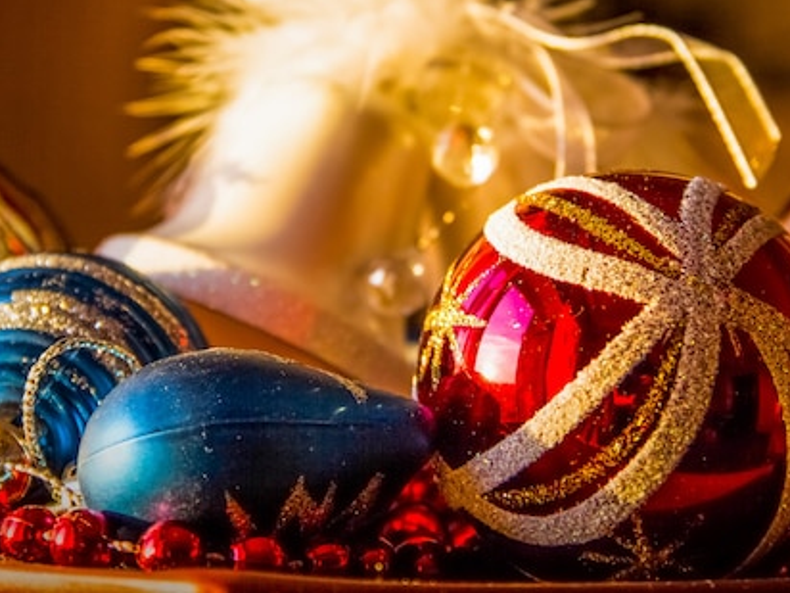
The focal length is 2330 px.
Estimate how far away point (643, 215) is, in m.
0.374
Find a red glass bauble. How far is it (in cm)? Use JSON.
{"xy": [631, 380], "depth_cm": 36.0}
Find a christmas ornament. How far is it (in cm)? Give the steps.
Pixel: (388, 114)
Endpoints: (100, 246), (733, 56)
Size in the image = √((733 − 100)² + (246 − 56)²) = 661 px
Actual size ≈ 14.7 cm
Distance from the camera = focal length × actual size / size in the image = 2330 × 14.7 / 661 = 51.8 cm
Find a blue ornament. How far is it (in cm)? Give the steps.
Pixel: (250, 448)
Endpoints: (81, 444), (426, 448)
Size in the image = √((426 − 81)² + (448 − 444)²) = 345 px
Actual size ≈ 5.4 cm
Distance from the camera = focal length × actual size / size in the image = 2330 × 5.4 / 345 = 36.5 cm
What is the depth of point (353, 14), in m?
0.525
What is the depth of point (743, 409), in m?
0.360
